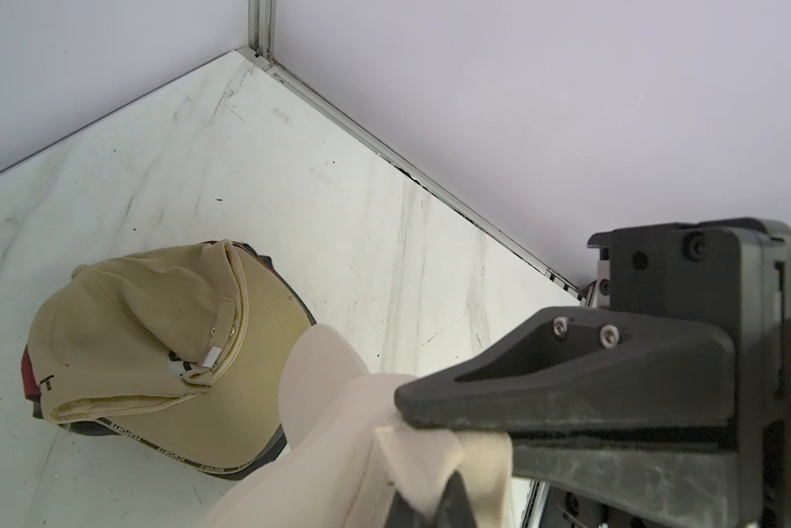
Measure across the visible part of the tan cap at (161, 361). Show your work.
Physical size ≈ 18.2 cm
Edges: (137, 438), (199, 244)
Size in the image = √((199 - 137)² + (438 - 244)²) = 204 px
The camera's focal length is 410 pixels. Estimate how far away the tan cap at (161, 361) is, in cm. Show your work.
Distance = focal length · physical size / size in the image = 410 · 18.2 / 204 = 36.6 cm
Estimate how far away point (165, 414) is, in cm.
33.8
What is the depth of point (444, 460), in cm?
8.9
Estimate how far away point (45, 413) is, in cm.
27.9
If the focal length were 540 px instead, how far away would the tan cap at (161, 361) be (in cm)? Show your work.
Distance = focal length · physical size / size in the image = 540 · 18.2 / 204 = 48.2 cm
